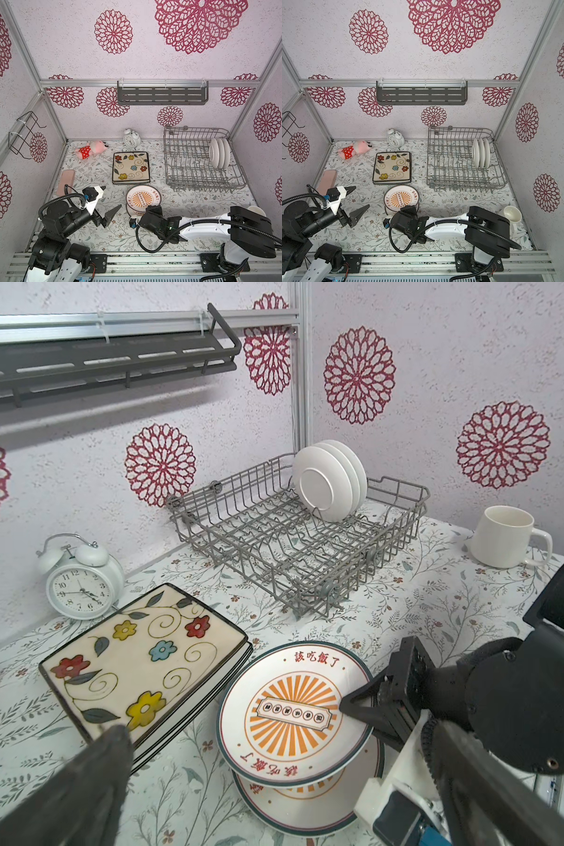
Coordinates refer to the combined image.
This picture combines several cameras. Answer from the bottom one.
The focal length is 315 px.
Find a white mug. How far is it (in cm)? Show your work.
Pixel: (501, 537)
Edges: (509, 506), (509, 568)
Size in pixels = 568 - 506 = 62 px
Real size ≈ 11.5 cm
Distance = focal length · real size / size in pixels = 315 · 11.5 / 62 = 58.4 cm
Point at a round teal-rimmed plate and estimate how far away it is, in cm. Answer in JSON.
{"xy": [292, 711], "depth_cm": 36.7}
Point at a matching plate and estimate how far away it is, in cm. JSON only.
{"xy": [301, 804], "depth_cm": 33.5}
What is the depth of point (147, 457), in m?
0.68
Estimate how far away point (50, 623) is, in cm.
57.5
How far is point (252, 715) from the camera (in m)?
0.37
